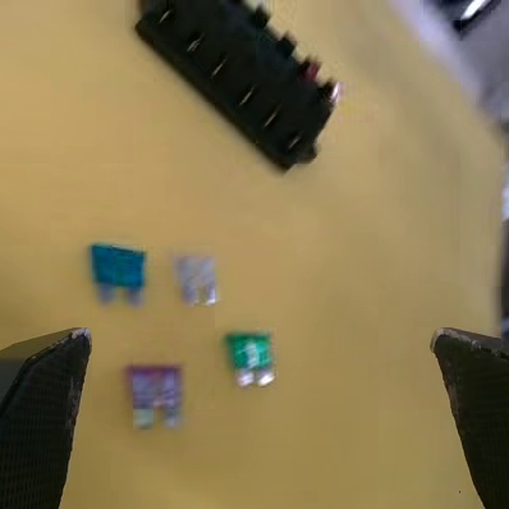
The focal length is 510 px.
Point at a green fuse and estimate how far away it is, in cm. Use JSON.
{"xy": [250, 348], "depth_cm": 18.2}
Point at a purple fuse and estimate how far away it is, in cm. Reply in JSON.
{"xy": [154, 383], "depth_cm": 15.1}
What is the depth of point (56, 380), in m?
0.082
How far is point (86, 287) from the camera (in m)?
0.152
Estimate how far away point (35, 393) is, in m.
0.073
